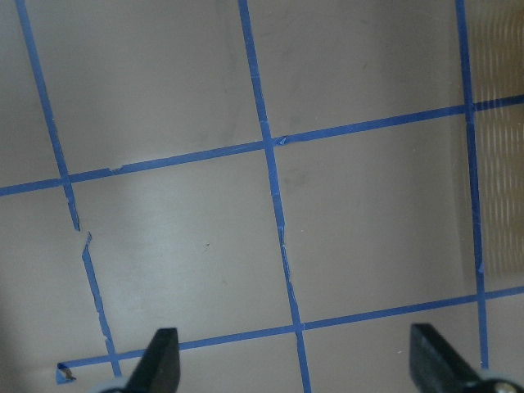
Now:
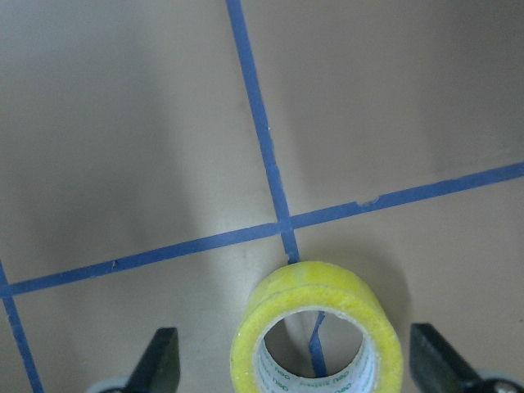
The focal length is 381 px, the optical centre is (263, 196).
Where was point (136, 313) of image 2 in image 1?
out of view
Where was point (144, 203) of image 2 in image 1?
out of view
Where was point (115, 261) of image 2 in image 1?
out of view
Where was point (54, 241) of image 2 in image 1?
out of view
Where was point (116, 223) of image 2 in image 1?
out of view
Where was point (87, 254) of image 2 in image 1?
out of view
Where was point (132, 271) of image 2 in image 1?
out of view
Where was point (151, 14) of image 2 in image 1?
out of view
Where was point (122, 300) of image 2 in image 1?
out of view
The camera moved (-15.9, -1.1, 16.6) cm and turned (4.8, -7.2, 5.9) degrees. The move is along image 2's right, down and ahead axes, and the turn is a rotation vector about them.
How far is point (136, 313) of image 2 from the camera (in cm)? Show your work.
Match in image 1: out of view, so can't triangulate
Depth: about 33.0 cm
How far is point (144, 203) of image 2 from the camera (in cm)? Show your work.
Match in image 1: out of view, so can't triangulate
Depth: about 31.8 cm
